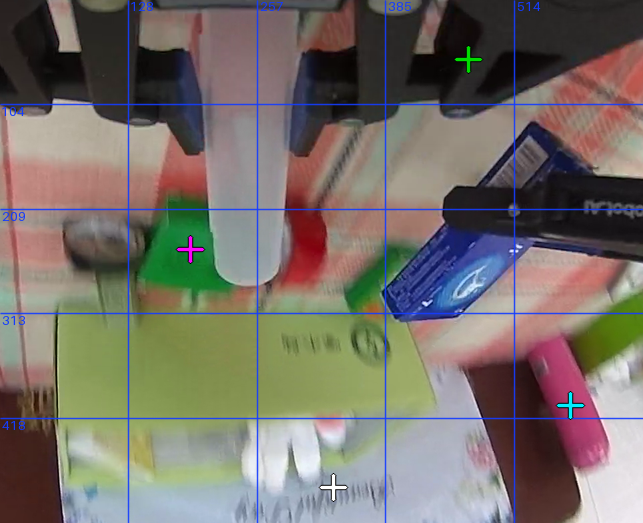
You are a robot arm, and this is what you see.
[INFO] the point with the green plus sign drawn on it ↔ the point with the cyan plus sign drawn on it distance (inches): 25.7
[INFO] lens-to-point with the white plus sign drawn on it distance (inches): 18.3
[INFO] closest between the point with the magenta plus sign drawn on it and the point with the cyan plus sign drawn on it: point with the magenta plus sign drawn on it
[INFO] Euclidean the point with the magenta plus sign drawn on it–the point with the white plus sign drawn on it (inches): 12.6
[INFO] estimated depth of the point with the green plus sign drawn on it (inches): 2.9
